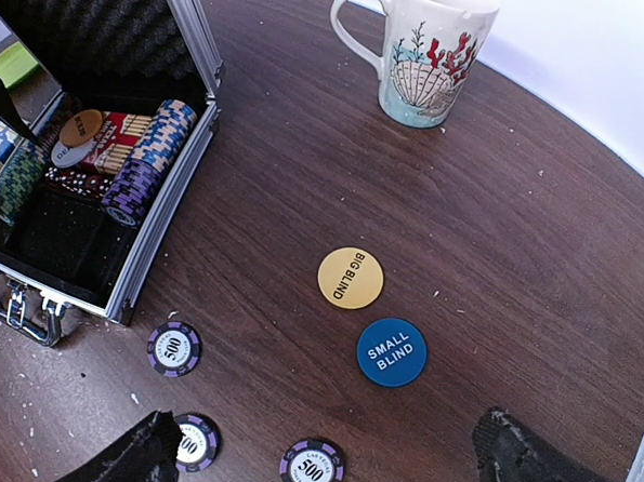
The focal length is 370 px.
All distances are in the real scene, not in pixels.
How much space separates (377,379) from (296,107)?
26.0cm

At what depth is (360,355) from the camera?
24.0 cm

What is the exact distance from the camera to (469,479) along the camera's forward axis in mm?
202

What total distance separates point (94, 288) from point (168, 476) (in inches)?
8.30

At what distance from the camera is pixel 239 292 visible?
10.21 inches

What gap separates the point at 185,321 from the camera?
9.73 inches

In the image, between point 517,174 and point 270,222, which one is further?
point 517,174

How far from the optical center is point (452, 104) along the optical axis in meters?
0.331

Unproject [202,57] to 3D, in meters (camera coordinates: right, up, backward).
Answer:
(-0.097, 0.149, -0.263)

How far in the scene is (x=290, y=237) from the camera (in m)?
0.281

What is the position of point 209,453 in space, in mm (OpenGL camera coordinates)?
(-72, -137, -201)

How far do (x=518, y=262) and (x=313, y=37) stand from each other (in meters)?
0.350

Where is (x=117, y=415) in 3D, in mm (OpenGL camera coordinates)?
(-144, -124, -212)

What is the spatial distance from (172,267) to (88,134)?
15.9 cm

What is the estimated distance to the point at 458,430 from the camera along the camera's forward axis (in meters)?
0.219

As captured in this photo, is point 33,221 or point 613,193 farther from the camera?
point 613,193

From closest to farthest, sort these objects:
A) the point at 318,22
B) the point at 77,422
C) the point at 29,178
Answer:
1. the point at 77,422
2. the point at 29,178
3. the point at 318,22

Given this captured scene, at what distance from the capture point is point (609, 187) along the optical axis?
32.9 cm

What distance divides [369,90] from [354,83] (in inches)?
0.72

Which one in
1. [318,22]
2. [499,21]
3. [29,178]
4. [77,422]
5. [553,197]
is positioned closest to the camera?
[77,422]

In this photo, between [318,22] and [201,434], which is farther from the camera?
[318,22]

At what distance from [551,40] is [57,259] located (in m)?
0.575

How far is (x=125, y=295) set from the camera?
229mm
